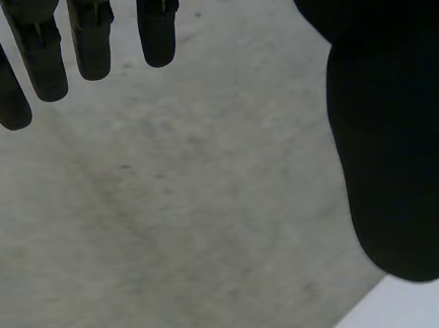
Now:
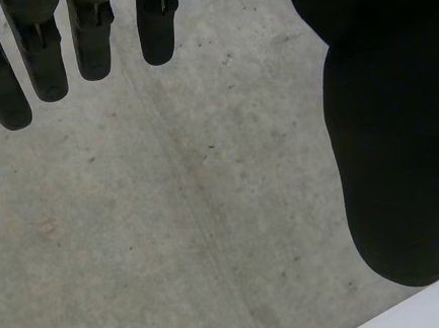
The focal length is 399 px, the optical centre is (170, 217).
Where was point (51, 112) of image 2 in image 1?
out of view
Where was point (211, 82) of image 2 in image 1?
[112, 97]
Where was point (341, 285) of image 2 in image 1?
[299, 291]
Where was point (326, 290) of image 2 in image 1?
[285, 299]
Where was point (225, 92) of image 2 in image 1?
[130, 105]
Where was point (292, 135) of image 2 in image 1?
[212, 138]
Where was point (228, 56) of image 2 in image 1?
[126, 67]
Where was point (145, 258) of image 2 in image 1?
[71, 308]
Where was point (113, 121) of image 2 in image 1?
[6, 159]
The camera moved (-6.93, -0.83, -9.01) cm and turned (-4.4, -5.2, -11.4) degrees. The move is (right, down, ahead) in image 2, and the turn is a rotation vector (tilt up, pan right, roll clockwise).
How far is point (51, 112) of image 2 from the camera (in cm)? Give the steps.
In image 1: out of view, so can't triangulate
Depth ≈ 70.1 cm
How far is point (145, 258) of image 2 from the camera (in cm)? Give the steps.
In image 1: (71, 308)
Lens distortion: small
With the camera's turn undone = (71, 308) rotated by (4.4, 5.2, 11.4) degrees = (97, 258)
Disparity in x = 97 - 145 = -48 px
Pixels from centre = 97 - 170 = -73 px
Depth = (focal length · move right - pixels from centre · move ahead) / disparity = (399 · (-6.93) - (-73) · (-9.01)) / (-48) = (-2765.07 - 657.73) / (-48) = -3422.8 / (-48) = 71.3 cm
